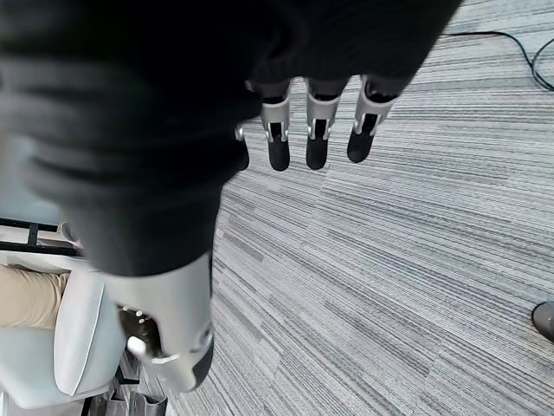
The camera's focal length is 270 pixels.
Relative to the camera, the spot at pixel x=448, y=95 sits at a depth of 23.9 in.
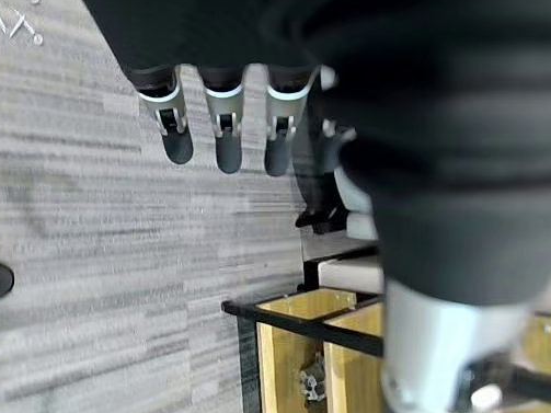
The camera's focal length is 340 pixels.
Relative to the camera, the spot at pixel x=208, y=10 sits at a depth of 2.8 in.
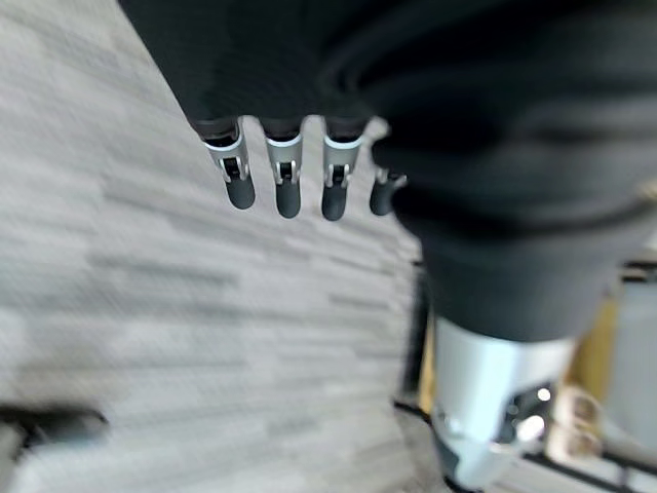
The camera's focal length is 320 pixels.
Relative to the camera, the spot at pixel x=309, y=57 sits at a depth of 2.4 in.
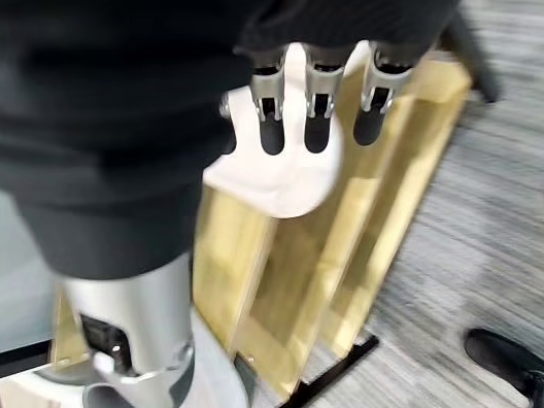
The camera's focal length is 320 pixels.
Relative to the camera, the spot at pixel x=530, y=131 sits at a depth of 20.2 in.
